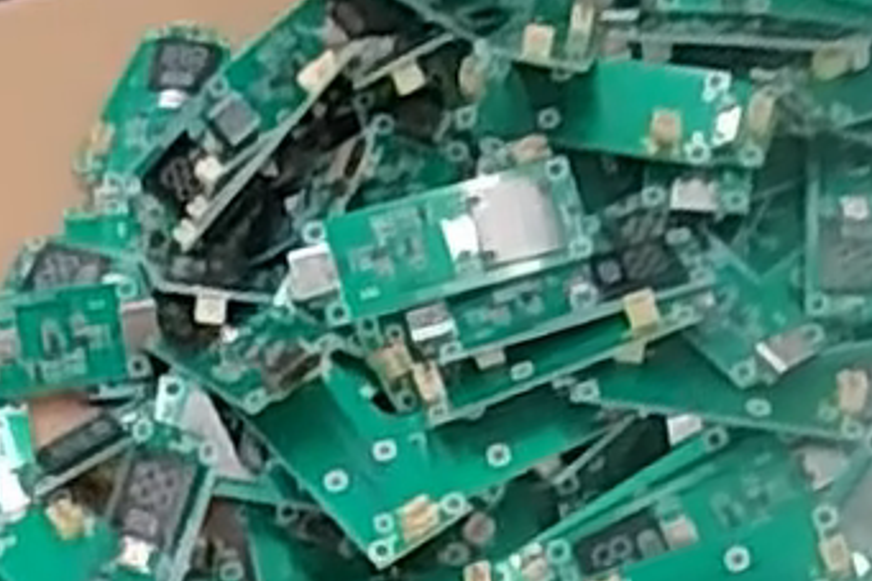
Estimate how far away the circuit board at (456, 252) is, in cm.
29.1
